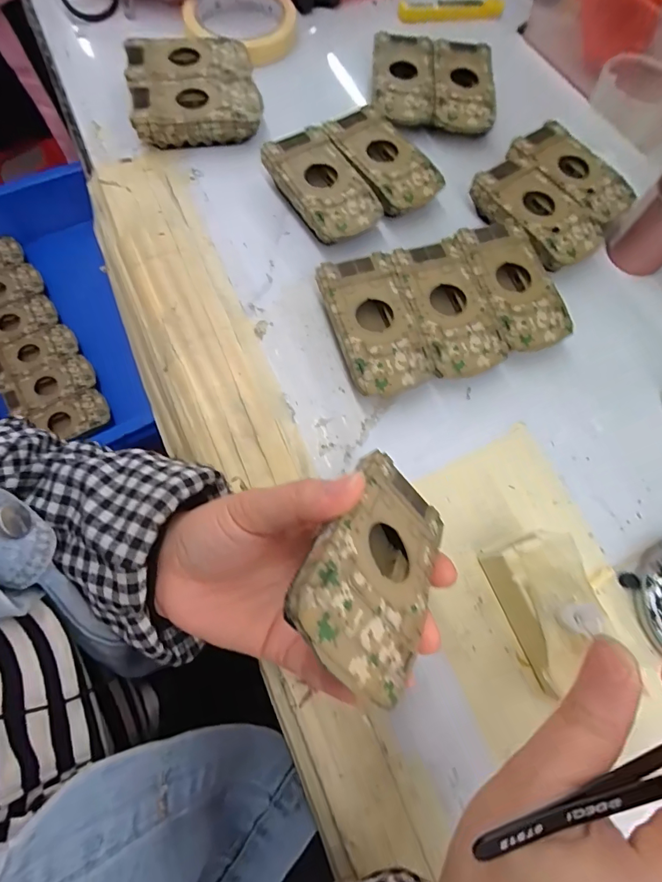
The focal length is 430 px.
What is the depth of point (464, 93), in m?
0.350
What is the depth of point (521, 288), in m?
0.283
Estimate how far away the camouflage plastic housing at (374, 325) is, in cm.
27.9
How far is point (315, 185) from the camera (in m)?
0.303
